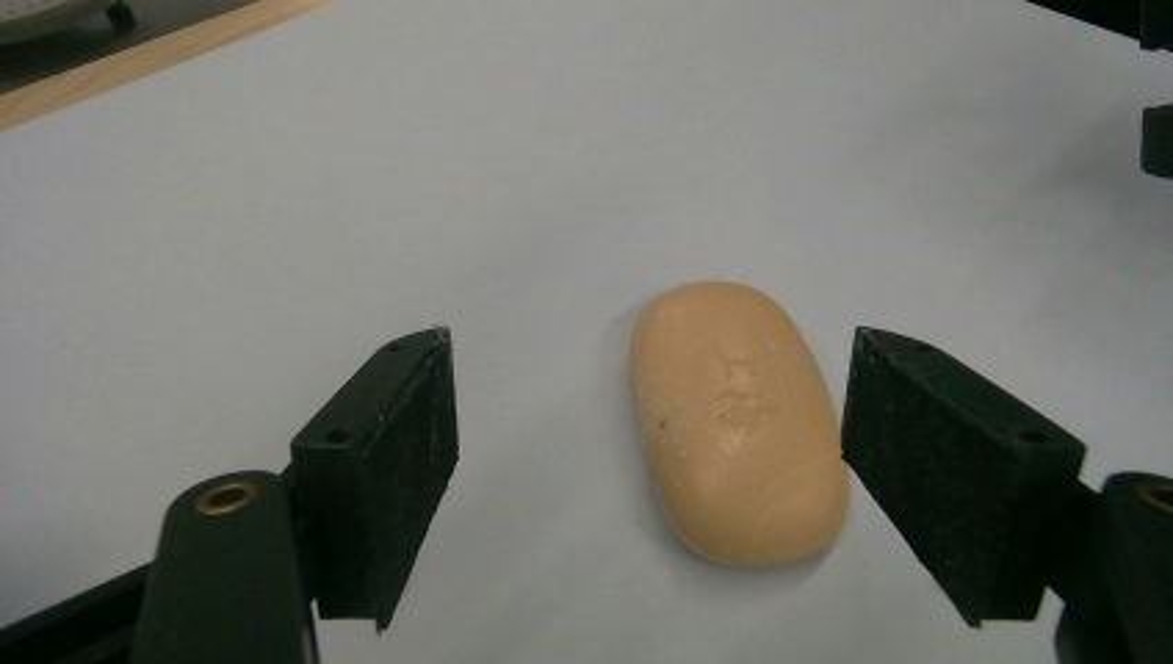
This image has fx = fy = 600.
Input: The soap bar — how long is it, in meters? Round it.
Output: Around 0.09 m.
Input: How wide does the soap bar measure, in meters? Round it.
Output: Around 0.06 m.
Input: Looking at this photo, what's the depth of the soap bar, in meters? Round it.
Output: Around 0.17 m.
